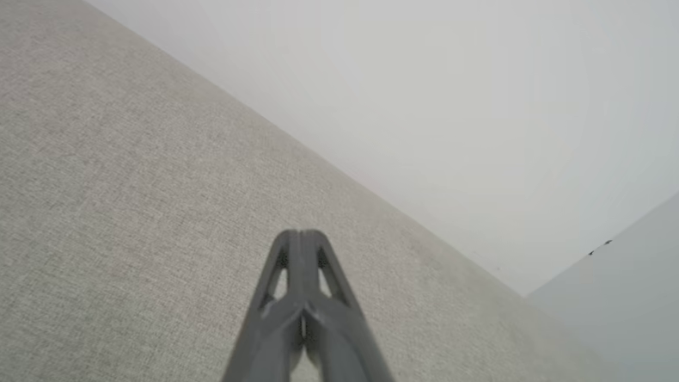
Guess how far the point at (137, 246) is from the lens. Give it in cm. Estimated at 22.7 cm.
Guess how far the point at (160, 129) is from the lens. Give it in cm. 31.4 cm or so.
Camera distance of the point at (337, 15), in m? I'd say 0.559 m.
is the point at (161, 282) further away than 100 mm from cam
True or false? true
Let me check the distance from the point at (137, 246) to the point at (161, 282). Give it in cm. About 2.5 cm.
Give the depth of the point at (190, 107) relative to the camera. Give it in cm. Close to 36.9 cm.
